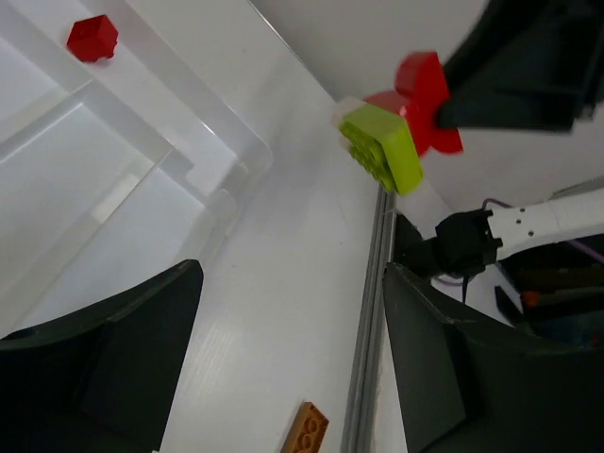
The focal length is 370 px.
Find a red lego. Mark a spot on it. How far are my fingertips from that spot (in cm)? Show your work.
Where the fingertips would meet: at (286, 271), depth: about 14.9 cm
Red lego: at (92, 38), depth: about 31.3 cm
Forward = object depth - fingertip depth = 31.3 - 14.9 = 16.4 cm
Right of the fingertips: about -17.2 cm
Down from the fingertips: about -18.0 cm
Total distance = sqrt(forward^2 + right^2 + down^2) = sqrt(16.4^2 + (-17.2)^2 + (-18.0)^2) = 29.8 cm
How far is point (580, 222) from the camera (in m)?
0.47
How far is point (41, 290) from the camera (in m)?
0.24
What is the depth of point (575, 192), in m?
0.73
